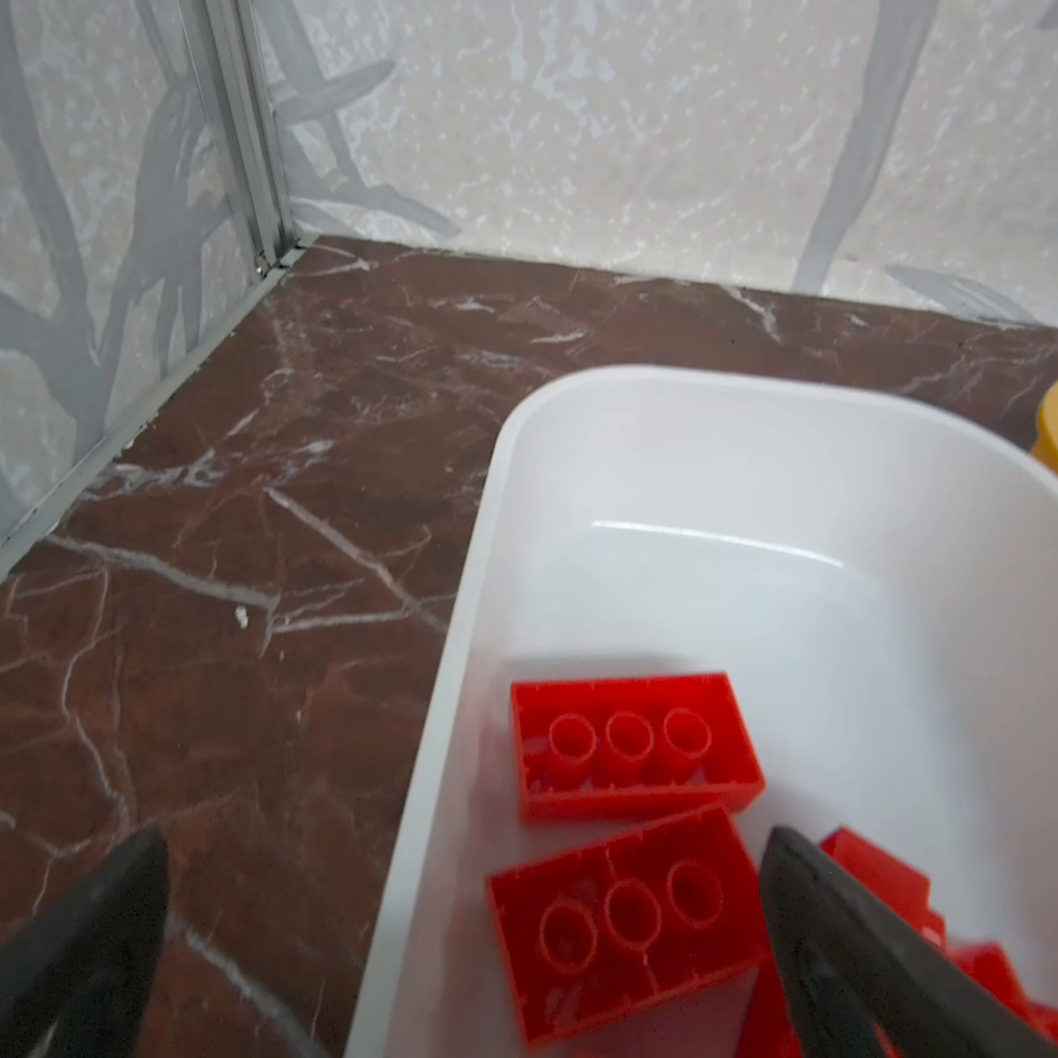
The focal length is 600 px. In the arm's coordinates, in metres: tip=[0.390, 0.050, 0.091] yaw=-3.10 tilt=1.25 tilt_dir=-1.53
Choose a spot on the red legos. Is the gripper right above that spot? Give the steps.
Red legos: pixel (632, 746)
Spot straight below the gripper: (462, 970)
Gap right in the picture ≈ 0.048 m
Gap up in the picture ≈ 0.046 m
Picture right, in the arm's axes = (cos(yaw), sin(yaw)) = (cos(-3.10), sin(-3.10)) = (-0.999, -0.042)
Picture up, in the arm's axes = (-sin(yaw), cos(yaw)) = (0.042, -0.999)
Move = gap right × picture right + gap up × picture up = 0.048 × (-0.999, -0.042) + 0.046 × (0.042, -0.999) = (-0.046, -0.048) m
New position = tip + move = (0.390, 0.050) + (-0.046, -0.048) = (0.344, 0.002) m
Distance to move = √((-0.046)² + (-0.048)²) = 0.066 m
Lined up (within 0.02 m)? 0.066 ≥ 0.02, so no
